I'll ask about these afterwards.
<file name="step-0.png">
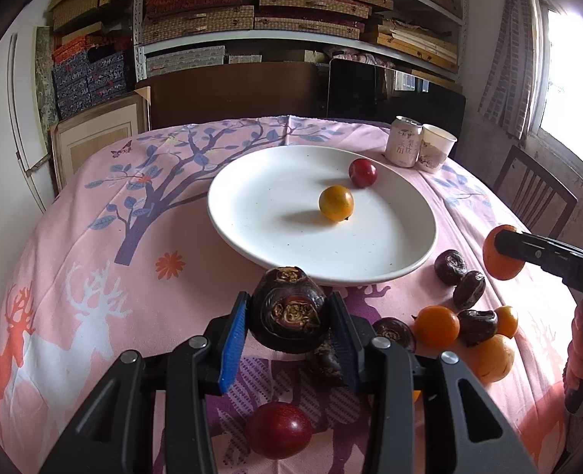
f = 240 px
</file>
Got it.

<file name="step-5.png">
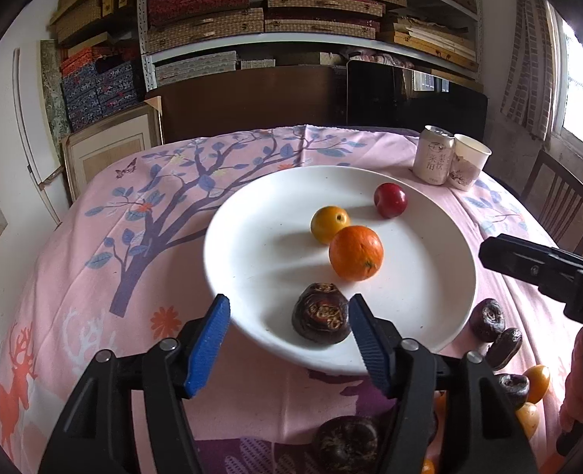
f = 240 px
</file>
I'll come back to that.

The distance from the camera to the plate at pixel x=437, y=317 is 6.1 inches.
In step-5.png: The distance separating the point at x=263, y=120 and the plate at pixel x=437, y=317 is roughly 41.6 inches.
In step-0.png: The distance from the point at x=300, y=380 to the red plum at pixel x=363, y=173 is 10.1 inches.
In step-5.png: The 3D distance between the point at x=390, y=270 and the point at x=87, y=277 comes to 13.1 inches.
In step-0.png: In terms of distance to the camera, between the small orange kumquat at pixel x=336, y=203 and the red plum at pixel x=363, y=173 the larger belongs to the red plum.
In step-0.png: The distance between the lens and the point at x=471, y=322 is 5.8 inches.
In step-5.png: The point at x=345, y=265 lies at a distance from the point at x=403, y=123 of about 44.3 inches.
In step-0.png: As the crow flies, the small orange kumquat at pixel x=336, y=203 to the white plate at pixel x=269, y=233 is 2.9 inches.
